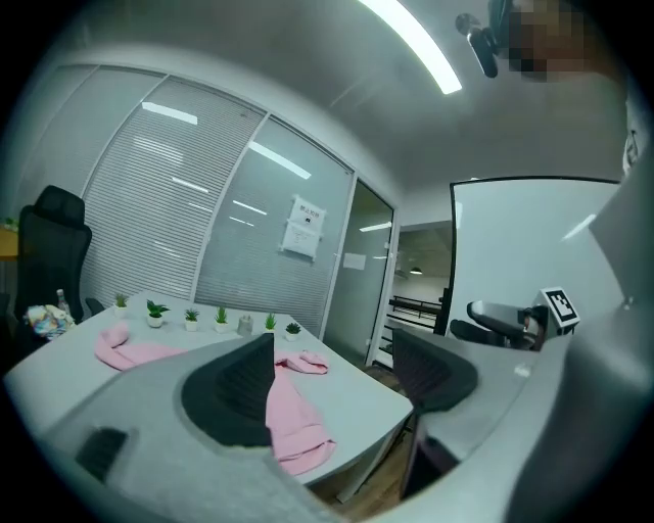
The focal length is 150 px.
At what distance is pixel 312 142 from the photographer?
51.06 inches

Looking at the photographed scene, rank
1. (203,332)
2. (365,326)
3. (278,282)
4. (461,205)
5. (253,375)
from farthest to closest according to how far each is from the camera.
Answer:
(365,326) > (278,282) > (461,205) > (203,332) > (253,375)

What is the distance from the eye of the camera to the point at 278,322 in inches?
35.46

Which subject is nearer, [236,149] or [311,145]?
[236,149]

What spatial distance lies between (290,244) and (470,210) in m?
1.192

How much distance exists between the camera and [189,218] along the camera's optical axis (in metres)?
0.767

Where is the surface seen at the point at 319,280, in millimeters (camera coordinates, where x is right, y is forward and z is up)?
(-113, 1400, -198)

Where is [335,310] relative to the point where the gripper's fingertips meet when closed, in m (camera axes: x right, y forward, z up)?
(0.037, 1.561, -0.519)

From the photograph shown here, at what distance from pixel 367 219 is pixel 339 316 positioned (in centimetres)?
125.2

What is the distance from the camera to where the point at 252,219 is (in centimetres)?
103.5

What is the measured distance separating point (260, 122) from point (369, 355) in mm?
2933

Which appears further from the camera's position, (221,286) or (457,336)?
(221,286)

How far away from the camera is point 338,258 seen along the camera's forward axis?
1.511 meters

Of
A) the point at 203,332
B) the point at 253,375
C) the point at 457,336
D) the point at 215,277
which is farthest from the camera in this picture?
the point at 215,277

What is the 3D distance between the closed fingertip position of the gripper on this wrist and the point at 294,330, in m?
0.671

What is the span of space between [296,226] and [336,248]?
466 mm

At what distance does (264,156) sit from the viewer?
1.048 metres

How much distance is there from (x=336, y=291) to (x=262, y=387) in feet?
5.330

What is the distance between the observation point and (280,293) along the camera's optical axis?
1.175 metres

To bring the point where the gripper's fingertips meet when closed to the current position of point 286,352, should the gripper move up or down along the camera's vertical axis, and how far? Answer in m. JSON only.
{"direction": "down", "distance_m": 0.335}

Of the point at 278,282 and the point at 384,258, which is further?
the point at 384,258

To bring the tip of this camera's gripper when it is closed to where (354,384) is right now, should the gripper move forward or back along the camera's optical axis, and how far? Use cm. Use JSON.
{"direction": "forward", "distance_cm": 32.8}

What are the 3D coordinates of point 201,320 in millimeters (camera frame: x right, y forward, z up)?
(-624, 583, -296)

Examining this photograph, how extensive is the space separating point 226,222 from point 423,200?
2494 millimetres

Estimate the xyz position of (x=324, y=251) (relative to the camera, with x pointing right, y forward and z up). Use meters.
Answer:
(-0.067, 1.424, 0.066)

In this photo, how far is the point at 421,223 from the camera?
2026 mm

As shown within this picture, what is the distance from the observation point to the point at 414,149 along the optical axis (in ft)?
7.042
